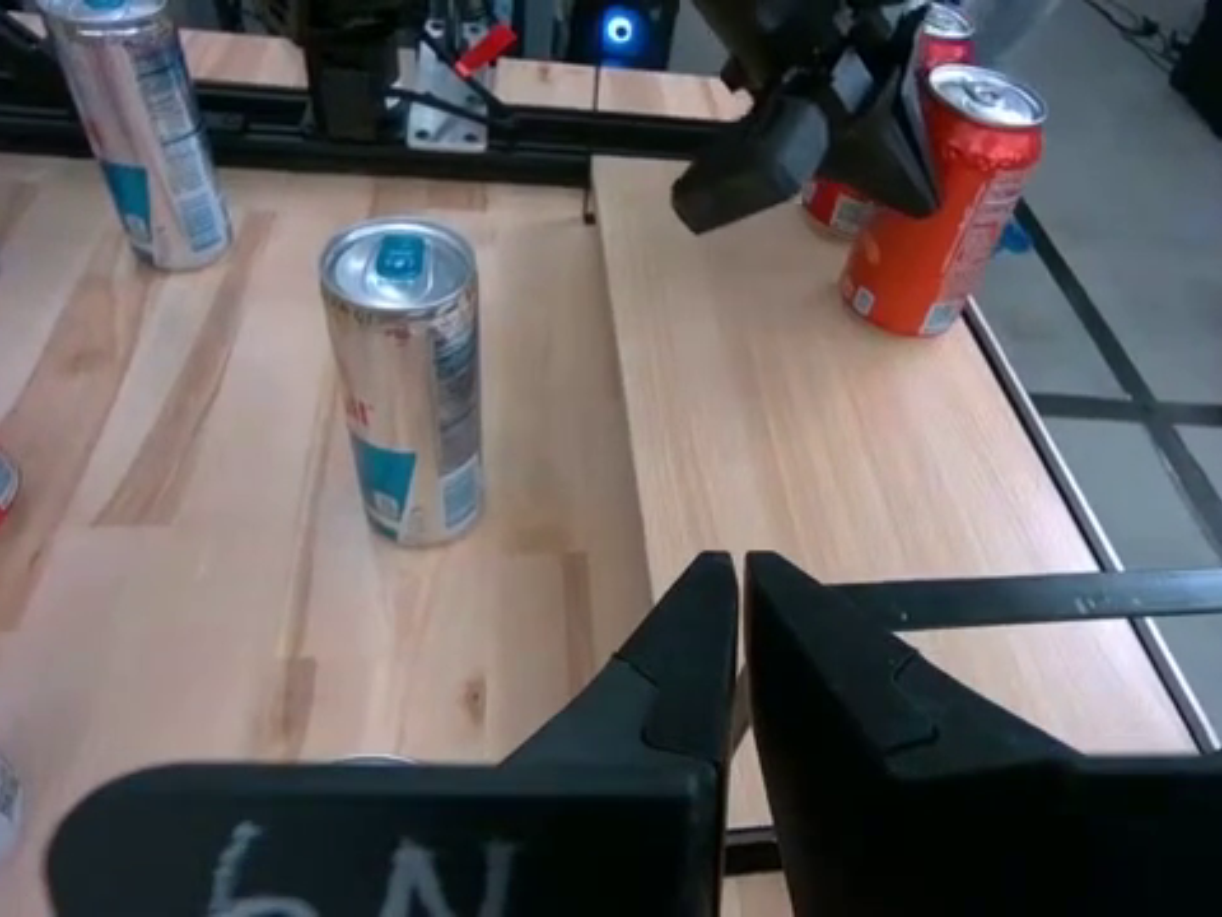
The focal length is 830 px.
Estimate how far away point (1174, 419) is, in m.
1.831
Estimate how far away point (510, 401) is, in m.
0.427
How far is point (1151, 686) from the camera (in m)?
0.318
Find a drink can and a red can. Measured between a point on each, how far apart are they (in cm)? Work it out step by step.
Drink can: pixel (400, 263), depth ≈ 28.1 cm
Red can: pixel (915, 268), depth ≈ 40.9 cm
Gap across the image ≈ 21.4 cm
Depth gap = 40.9 - 28.1 = 12.8 cm
Total distance = √(gap across the image² + depth gap²) = √(21.4² + 12.8²) = 24.9 cm
